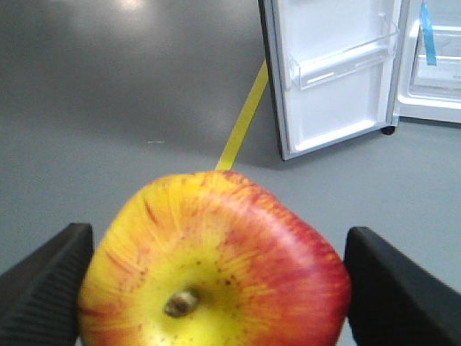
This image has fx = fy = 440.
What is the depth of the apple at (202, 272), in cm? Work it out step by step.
Physical size: about 6.3 cm
Opposite edges: (87, 272), (347, 272)
Size in the image = 347 - 87 = 260 px
Depth = focal length * physical size / size in the image = 440 * 6.3 / 260 = 10.7 cm
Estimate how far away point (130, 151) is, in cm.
170.8
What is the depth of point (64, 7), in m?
2.613
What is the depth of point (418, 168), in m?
1.399
